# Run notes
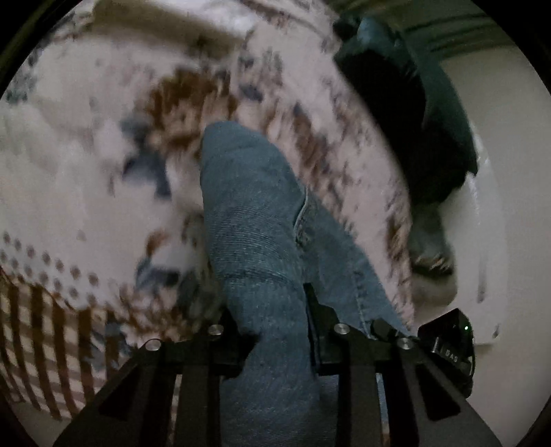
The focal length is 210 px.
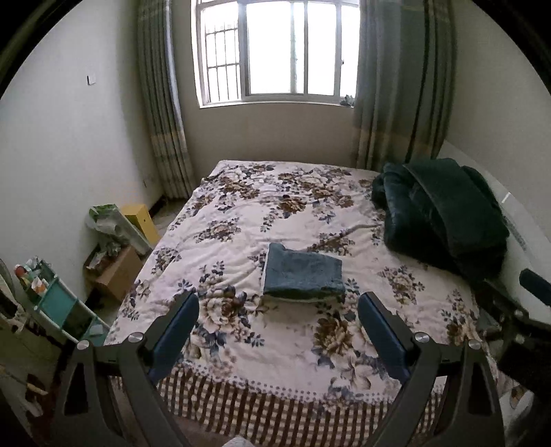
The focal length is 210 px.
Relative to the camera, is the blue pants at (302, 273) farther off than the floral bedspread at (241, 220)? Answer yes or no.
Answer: No
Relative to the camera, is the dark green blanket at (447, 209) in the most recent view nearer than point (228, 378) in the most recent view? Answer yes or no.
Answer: No
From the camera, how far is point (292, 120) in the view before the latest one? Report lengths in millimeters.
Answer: Approximately 370mm
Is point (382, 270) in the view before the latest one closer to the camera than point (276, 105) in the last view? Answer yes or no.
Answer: Yes
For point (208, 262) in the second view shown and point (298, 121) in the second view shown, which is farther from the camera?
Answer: Point (298, 121) in the second view shown
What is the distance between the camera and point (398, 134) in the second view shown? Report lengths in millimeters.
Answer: Approximately 1418mm
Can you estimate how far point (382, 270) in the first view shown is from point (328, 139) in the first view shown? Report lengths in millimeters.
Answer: Approximately 366mm
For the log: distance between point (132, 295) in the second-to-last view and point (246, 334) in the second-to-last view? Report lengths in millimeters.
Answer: Approximately 183mm
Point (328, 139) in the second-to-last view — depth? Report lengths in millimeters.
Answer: Approximately 436mm
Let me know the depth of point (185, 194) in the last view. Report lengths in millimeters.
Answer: Approximately 2057mm
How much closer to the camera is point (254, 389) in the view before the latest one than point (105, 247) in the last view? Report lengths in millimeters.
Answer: 1117mm
